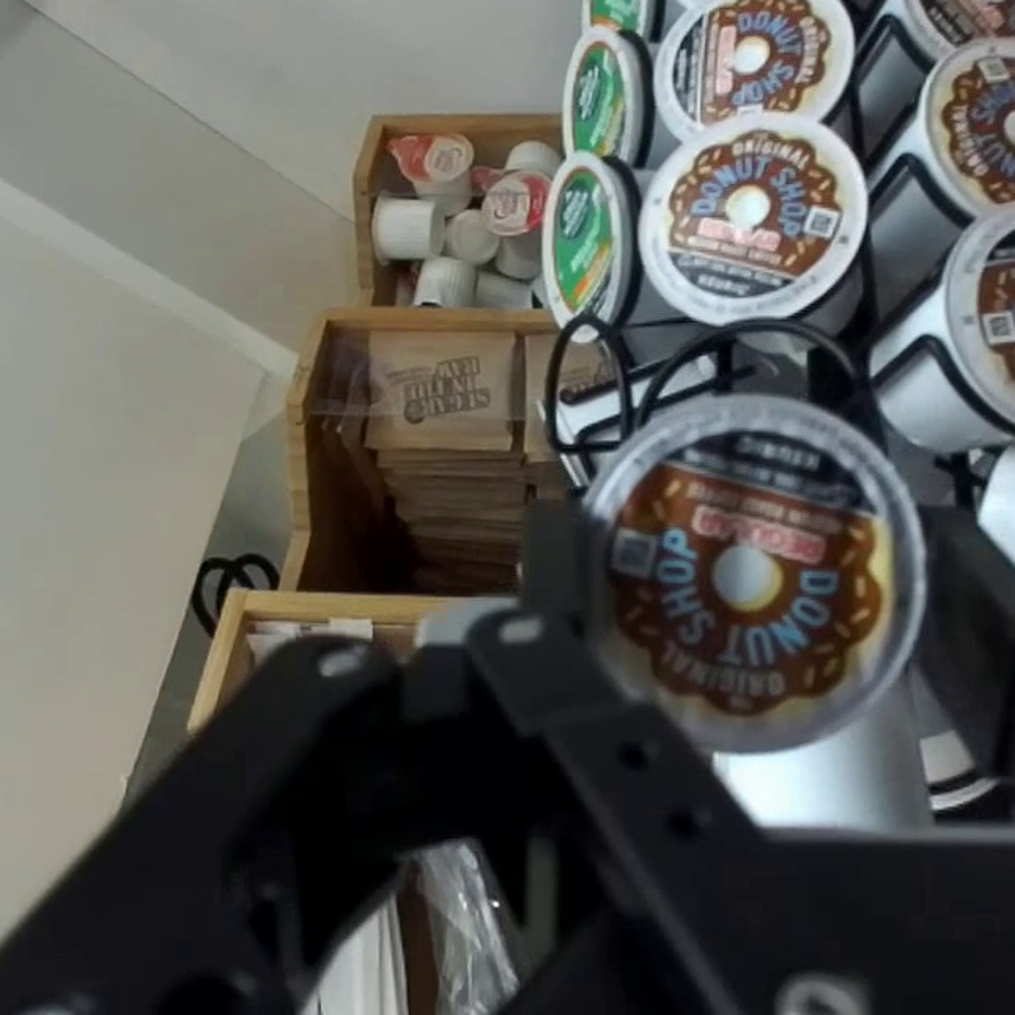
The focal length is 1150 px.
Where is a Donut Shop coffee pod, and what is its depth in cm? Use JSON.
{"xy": [749, 509], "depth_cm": 16.1}
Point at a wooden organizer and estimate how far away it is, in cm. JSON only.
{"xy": [498, 131], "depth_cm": 57.0}
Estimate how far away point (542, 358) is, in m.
0.493
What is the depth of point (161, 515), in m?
0.518
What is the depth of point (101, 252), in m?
0.530
